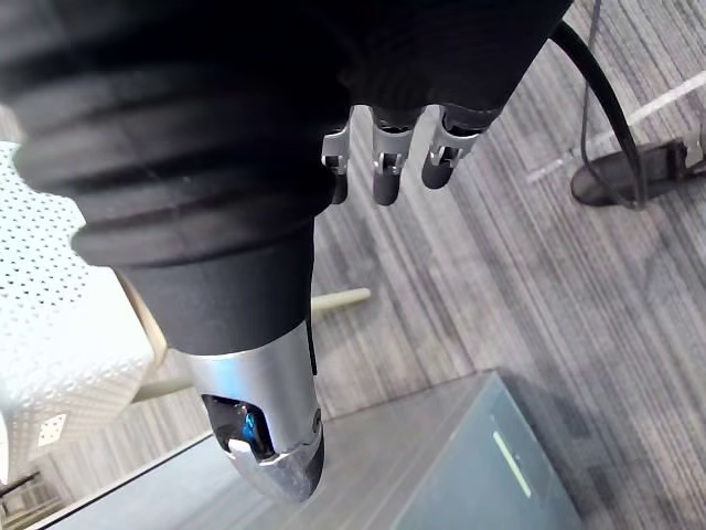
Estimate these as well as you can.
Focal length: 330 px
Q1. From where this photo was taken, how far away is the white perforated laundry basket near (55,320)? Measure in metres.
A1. 0.343 m

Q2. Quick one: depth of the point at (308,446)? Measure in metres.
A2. 0.081 m

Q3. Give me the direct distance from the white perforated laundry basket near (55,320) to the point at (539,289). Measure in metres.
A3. 0.647 m

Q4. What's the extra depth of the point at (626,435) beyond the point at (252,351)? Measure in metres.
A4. 0.436 m

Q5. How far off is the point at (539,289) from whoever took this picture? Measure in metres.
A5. 0.544 m

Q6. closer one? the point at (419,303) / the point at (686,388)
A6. The point at (686,388)

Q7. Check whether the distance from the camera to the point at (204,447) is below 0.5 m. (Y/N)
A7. N

